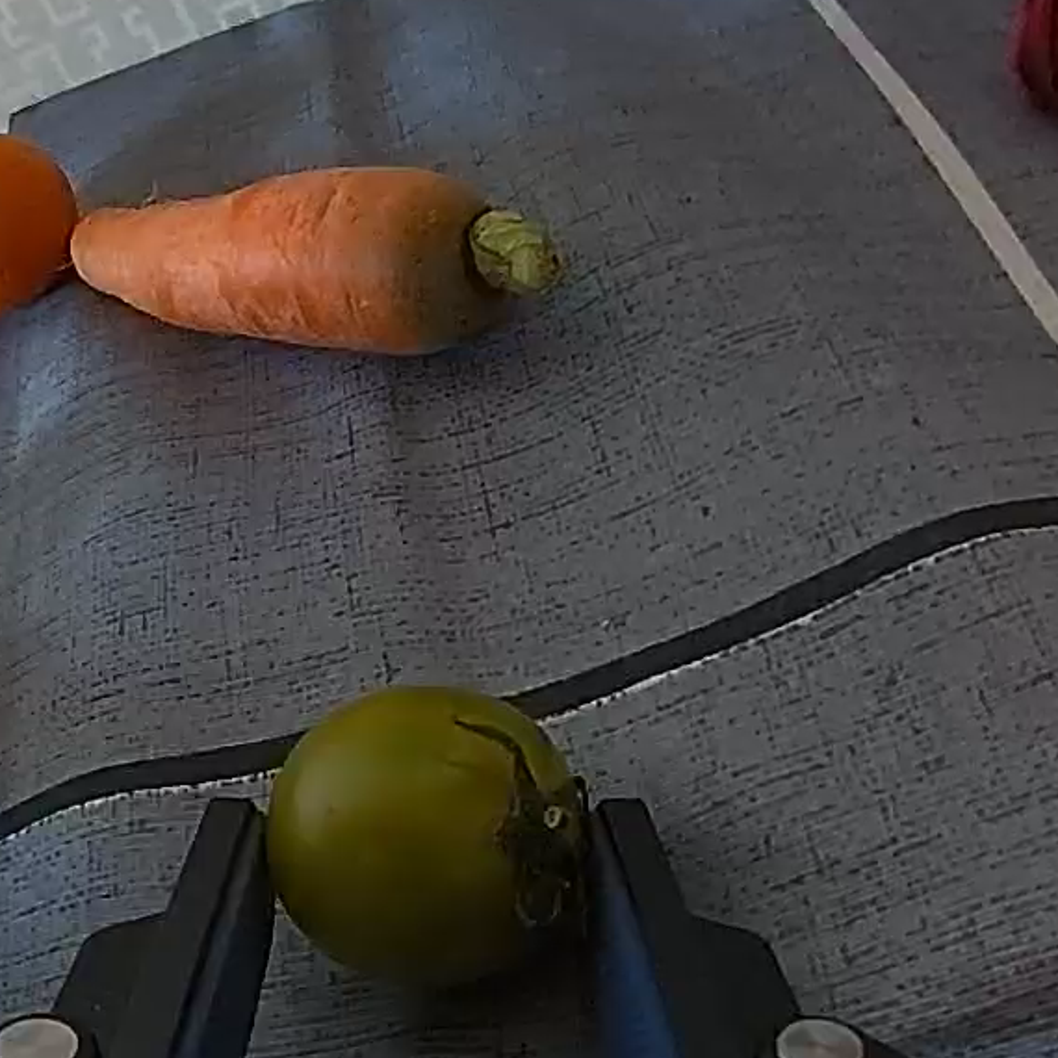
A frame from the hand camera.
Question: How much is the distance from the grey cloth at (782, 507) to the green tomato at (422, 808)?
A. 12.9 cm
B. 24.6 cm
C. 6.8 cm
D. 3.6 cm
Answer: C

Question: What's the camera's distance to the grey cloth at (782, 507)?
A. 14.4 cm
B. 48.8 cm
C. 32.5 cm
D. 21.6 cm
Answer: A

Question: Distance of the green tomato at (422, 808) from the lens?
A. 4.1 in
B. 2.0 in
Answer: A

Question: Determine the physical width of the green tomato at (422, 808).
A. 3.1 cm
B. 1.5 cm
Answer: A

